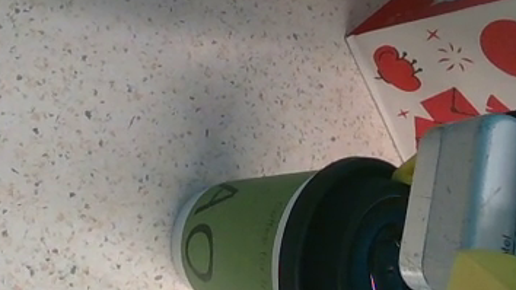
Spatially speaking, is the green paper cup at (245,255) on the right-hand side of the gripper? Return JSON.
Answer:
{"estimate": true}
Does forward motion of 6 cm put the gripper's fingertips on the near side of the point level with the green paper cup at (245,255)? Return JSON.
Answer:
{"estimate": true}
